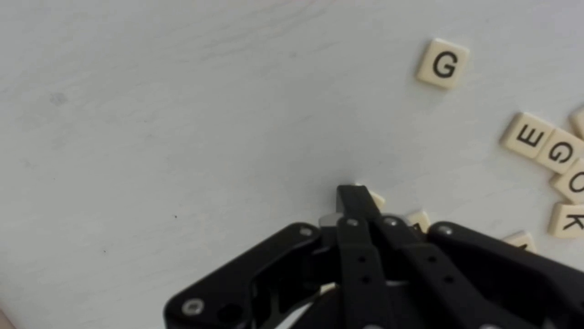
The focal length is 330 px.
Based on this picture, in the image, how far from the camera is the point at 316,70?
0.156 m

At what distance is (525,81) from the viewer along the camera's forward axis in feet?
0.522

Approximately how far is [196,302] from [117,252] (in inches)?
4.72

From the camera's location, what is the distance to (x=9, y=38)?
0.150 meters

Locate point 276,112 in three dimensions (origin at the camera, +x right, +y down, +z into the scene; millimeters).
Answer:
(-8, -26, 162)

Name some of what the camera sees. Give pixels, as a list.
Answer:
- half-hidden tile (378, 200)

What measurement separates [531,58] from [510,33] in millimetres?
16

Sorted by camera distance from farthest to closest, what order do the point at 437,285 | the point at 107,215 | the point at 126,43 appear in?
the point at 107,215
the point at 126,43
the point at 437,285

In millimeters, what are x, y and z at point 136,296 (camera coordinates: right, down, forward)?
(-90, 74, 191)

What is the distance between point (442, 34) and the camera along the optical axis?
0.153 m

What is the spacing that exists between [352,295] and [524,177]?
0.142m

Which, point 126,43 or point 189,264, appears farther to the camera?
point 189,264

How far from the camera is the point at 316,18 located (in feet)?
0.491

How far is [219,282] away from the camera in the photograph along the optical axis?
94 millimetres

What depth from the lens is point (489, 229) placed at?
0.597 ft

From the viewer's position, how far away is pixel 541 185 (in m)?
0.175

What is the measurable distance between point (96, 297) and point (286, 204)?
123 mm
